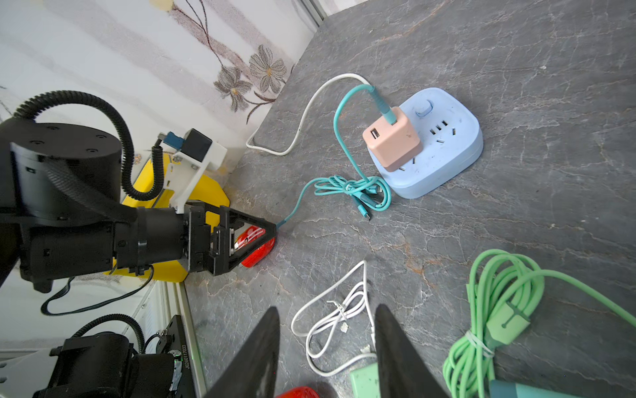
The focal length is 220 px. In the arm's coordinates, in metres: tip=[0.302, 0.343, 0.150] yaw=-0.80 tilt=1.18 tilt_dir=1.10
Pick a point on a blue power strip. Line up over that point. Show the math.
Blue power strip: at (454, 152)
Going straight down, the gripper lands at: (427, 339)
Error right in the picture ~ 0.067 m
Error up in the picture ~ 0.130 m
Picture right, in the arm's axes = (cos(yaw), sin(yaw)) = (cos(-0.80), sin(-0.80)) = (0.697, -0.717)
Picture up, in the arm's axes = (-sin(yaw), cos(yaw)) = (0.717, 0.697)
Move = error right * picture right + error up * picture up = 0.067 * (0.697, -0.717) + 0.130 * (0.717, 0.697) = (0.140, 0.043) m
Goal = tip + move = (0.302, 0.343) + (0.140, 0.043) = (0.442, 0.386) m
Distance to move = sqrt(0.140**2 + 0.043**2) = 0.146 m
Lined up before the move (within 0.02 m)? 0.146 >= 0.02, so no
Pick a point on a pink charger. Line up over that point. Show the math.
Pink charger: at (392, 141)
Going straight down, the gripper lands at: (427, 339)
Error right in the picture ~ 0.027 m (measured in the arm's xy plane; from this camera angle, the point appears left of the landing spot)
Error up in the picture ~ 0.135 m
Picture right, in the arm's axes = (cos(yaw), sin(yaw)) = (cos(-0.80), sin(-0.80)) = (0.697, -0.717)
Picture up, in the arm's axes = (-sin(yaw), cos(yaw)) = (0.717, 0.697)
Move = error right * picture right + error up * picture up = 0.027 * (0.697, -0.717) + 0.135 * (0.717, 0.697) = (0.116, 0.075) m
Goal = tip + move = (0.302, 0.343) + (0.116, 0.075) = (0.418, 0.418) m
Distance to move = sqrt(0.116**2 + 0.075**2) = 0.138 m
Lined up before the move (within 0.02 m)? 0.138 >= 0.02, so no
